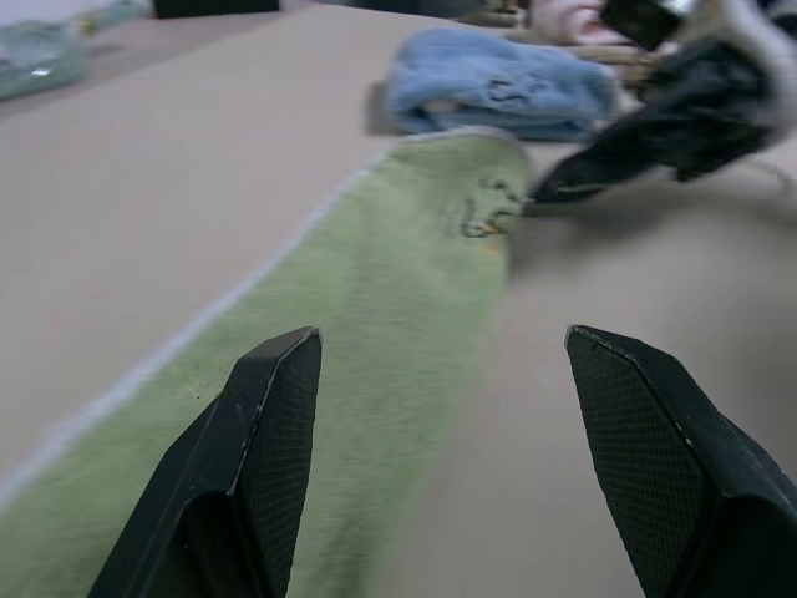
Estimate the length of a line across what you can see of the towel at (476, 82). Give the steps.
True size ≈ 16.9 cm
Edges: (390, 78), (616, 91)
Apparent size = √((616 − 390)² + (91 − 78)²) = 226 px
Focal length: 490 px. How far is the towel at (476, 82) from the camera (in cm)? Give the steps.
Distance from the camera = focal length × true size ÷ apparent size = 490 × 16.9 ÷ 226 = 36.6 cm
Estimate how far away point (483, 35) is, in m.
0.416
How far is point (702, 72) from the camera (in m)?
0.243
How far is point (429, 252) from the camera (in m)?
0.251
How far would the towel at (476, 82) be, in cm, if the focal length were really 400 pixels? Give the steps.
Distance from the camera = focal length × true size ÷ apparent size = 400 × 16.9 ÷ 226 = 29.9 cm
